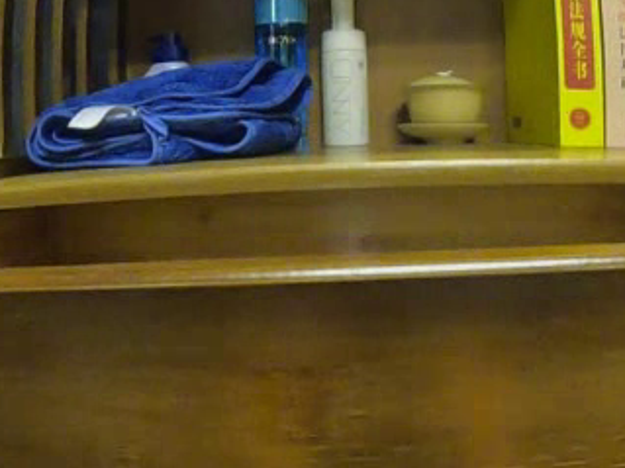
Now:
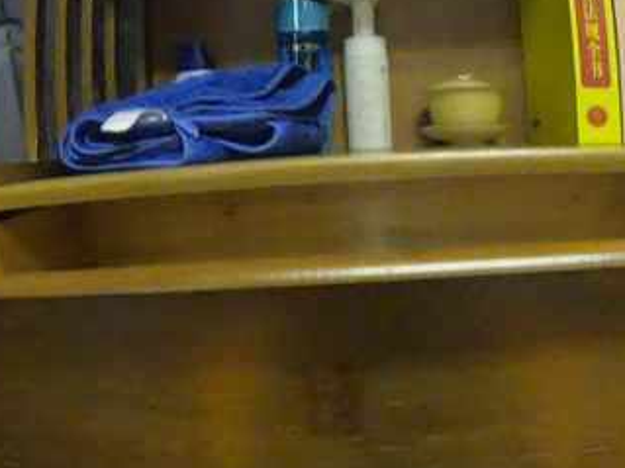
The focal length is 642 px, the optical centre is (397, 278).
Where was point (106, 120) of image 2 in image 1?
[74, 116]
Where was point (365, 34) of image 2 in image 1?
[343, 27]
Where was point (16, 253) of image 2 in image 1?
out of view
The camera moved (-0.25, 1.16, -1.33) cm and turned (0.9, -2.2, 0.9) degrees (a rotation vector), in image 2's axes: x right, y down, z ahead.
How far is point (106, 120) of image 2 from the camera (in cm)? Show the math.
Same point in image 1: (74, 116)
Lens distortion: too large to triangulate
Estimated depth ≈ 41.7 cm
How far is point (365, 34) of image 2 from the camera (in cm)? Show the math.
Same point in image 1: (343, 27)
Lens distortion: too large to triangulate
Estimated depth ≈ 62.8 cm
